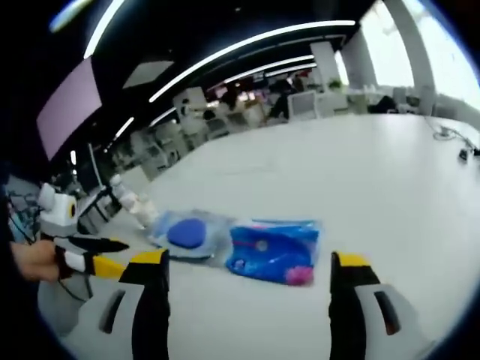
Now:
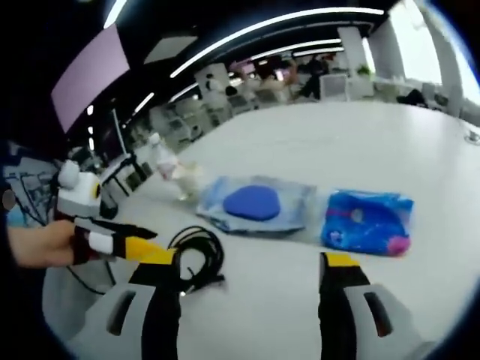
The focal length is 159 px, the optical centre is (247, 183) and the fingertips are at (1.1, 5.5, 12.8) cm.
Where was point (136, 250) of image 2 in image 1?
[103, 268]
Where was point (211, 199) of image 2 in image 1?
[160, 230]
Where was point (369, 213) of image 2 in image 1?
[275, 243]
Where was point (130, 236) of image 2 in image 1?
[98, 255]
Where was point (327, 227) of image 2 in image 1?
[234, 256]
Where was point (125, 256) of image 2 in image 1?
[95, 273]
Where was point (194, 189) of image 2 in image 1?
[147, 222]
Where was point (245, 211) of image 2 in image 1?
[179, 240]
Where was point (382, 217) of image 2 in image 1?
[288, 247]
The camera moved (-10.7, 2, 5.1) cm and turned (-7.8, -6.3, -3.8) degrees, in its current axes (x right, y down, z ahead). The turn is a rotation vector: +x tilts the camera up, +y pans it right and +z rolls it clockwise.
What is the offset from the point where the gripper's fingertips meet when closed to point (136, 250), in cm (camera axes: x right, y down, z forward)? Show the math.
Match in image 1: (103, 268)
Lens distortion: too large to triangulate
Estimated depth ≈ 15.5 cm
Right of the camera ≈ -14.5 cm
Down from the camera ≈ 8.8 cm
Offset = (right, down, depth) - fingertips = (-14.5, 8.8, 15.5) - (1.1, 5.5, 12.8) = (-15.6, 3.3, 2.7) cm
Between the fingers? no
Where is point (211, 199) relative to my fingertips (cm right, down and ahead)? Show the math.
Match in image 1: (160, 230)
Lens distortion: too large to triangulate
Estimated depth ≈ 31.8 cm
Right of the camera ≈ -7.4 cm
Down from the camera ≈ 3.4 cm
Offset = (right, down, depth) - fingertips = (-7.4, 3.4, 31.8) - (1.1, 5.5, 12.8) = (-8.5, -2.1, 19.0) cm
Between the fingers? no
